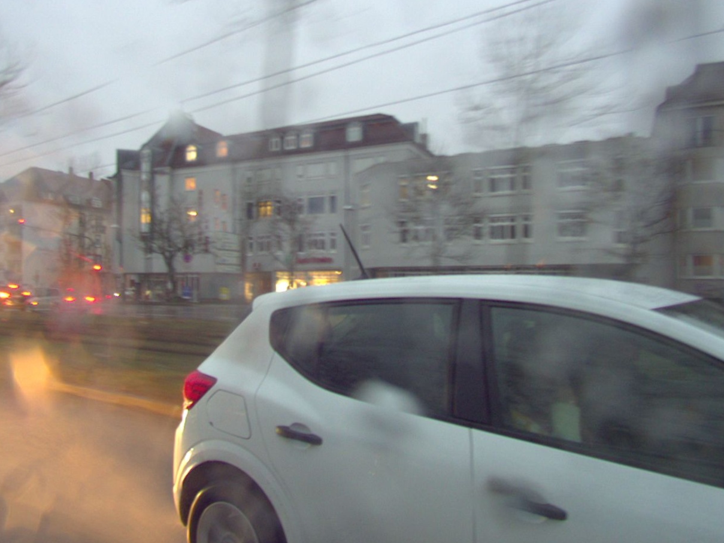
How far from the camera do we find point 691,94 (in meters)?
4.48

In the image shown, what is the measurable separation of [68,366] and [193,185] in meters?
56.9

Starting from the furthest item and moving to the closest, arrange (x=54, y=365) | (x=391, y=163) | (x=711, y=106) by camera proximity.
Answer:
(x=391, y=163) > (x=54, y=365) > (x=711, y=106)

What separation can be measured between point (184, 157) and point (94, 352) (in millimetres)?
52607

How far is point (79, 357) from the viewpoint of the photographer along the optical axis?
10.5 meters

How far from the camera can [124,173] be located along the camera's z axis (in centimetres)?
6088

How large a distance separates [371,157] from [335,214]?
18.8 ft

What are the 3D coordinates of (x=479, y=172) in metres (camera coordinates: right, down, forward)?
(8.31, -6.90, 44.39)

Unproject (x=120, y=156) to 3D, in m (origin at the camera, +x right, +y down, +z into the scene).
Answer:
(-26.34, -12.26, 62.80)

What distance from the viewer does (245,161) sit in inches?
2275

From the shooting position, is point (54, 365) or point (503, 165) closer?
point (54, 365)

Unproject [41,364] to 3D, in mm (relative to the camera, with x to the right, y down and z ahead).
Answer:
(-5119, 1461, 9024)

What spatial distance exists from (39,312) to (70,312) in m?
2.43

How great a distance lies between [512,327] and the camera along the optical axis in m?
2.16

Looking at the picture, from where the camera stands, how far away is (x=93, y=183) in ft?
84.6

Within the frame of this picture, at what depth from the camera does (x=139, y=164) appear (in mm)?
60876

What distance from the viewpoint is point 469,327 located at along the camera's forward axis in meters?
2.18

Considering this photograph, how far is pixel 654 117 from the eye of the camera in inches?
183

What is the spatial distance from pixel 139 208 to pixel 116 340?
163ft

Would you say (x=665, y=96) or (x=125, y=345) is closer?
(x=665, y=96)

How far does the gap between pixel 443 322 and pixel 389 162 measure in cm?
5108

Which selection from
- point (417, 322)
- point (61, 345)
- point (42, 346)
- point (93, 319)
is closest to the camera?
point (417, 322)

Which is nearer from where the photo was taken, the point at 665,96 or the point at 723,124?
the point at 665,96
